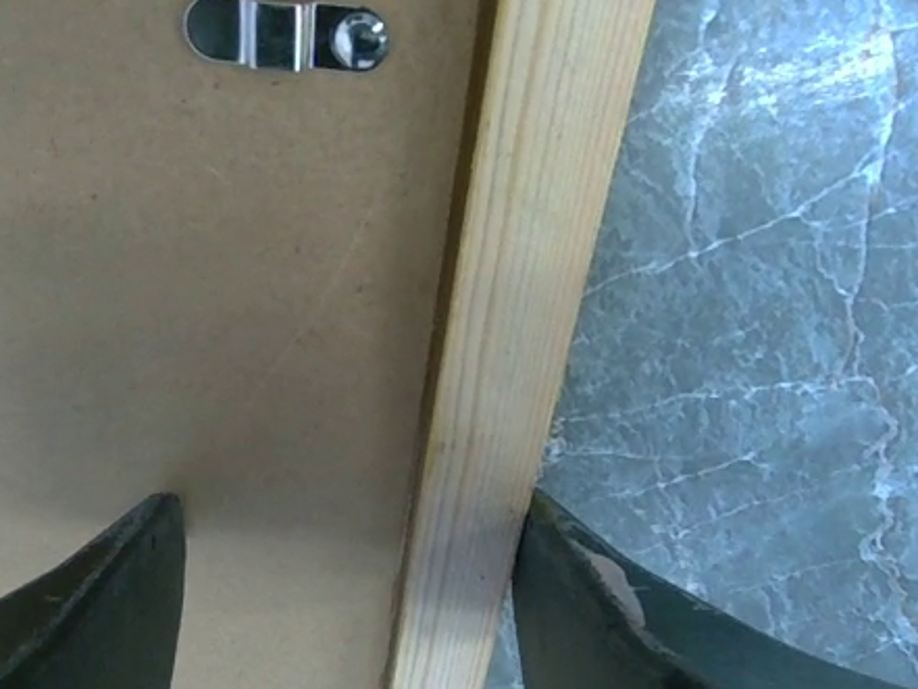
* **the small metal clip seen at (261, 34) z-depth:** 11 cm.
